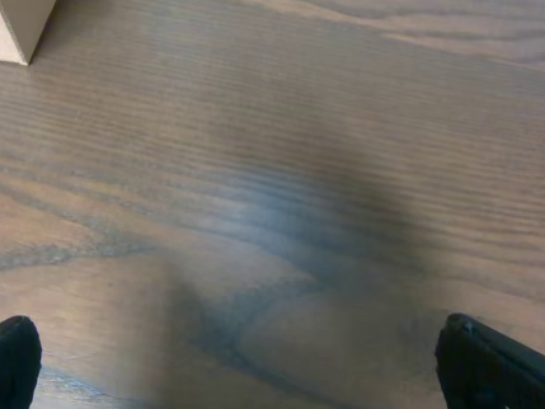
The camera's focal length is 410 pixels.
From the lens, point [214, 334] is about 17 centimetres away.
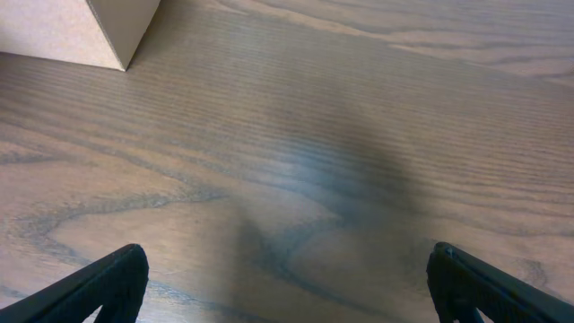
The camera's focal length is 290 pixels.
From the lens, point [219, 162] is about 20 centimetres away.
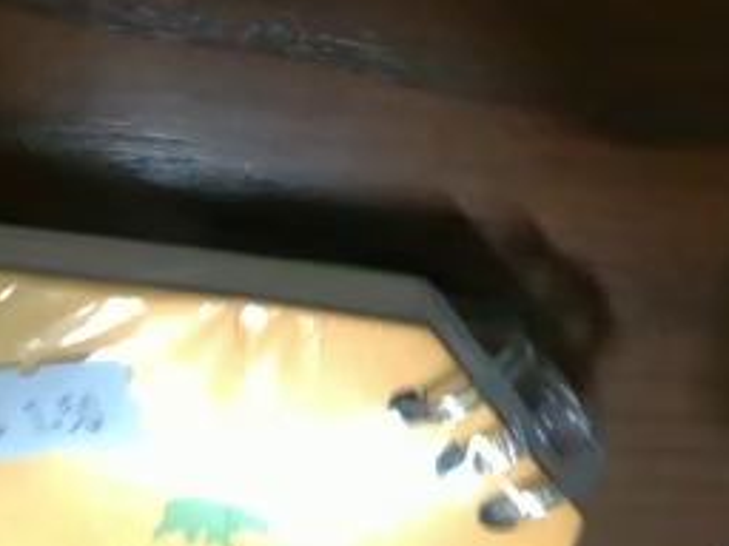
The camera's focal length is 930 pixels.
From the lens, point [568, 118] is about 10 centimetres away.
